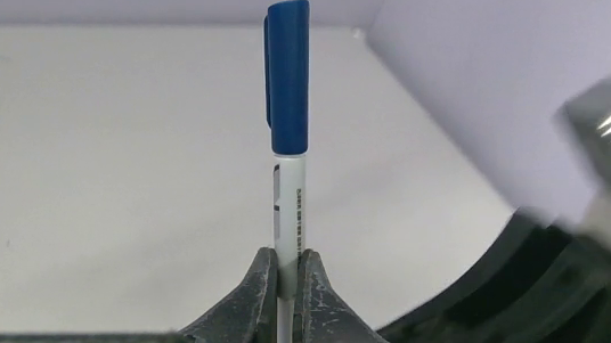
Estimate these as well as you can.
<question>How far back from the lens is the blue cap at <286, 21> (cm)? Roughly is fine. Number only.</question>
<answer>11</answer>
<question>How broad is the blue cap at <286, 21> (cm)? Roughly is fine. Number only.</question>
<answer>1</answer>
